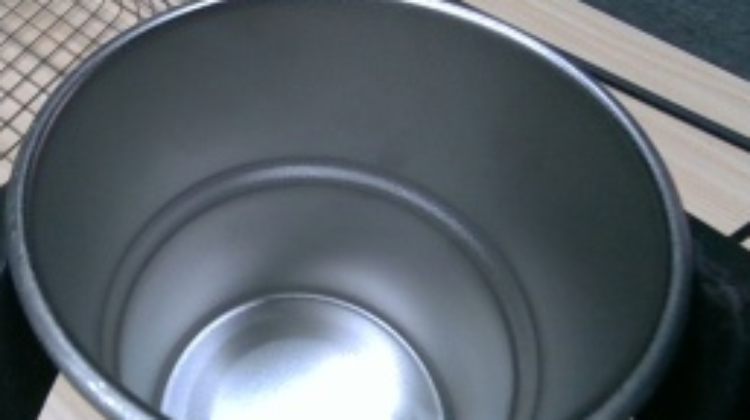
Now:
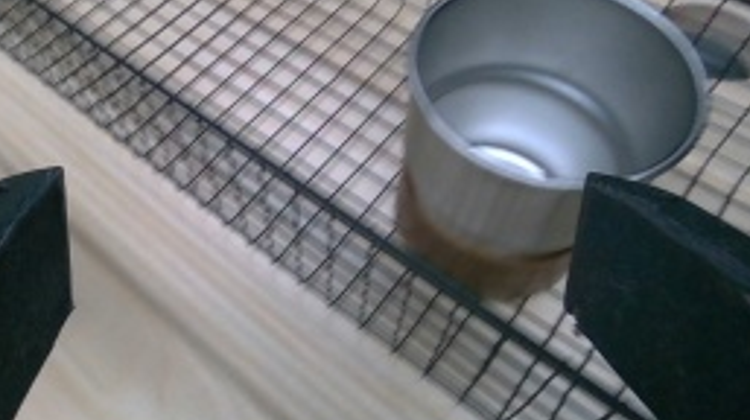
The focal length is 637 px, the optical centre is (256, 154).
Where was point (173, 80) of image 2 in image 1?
hidden
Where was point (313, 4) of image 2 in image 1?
hidden
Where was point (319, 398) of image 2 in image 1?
out of view
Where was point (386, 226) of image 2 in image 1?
hidden
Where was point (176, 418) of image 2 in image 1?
out of view
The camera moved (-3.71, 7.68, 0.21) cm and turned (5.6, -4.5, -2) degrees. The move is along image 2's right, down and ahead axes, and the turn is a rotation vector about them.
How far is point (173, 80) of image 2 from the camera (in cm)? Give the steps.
Same point in image 1: hidden, so can't triangulate
Depth: about 30.0 cm
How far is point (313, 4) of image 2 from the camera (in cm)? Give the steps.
Same point in image 1: hidden, so can't triangulate
Depth: about 32.0 cm
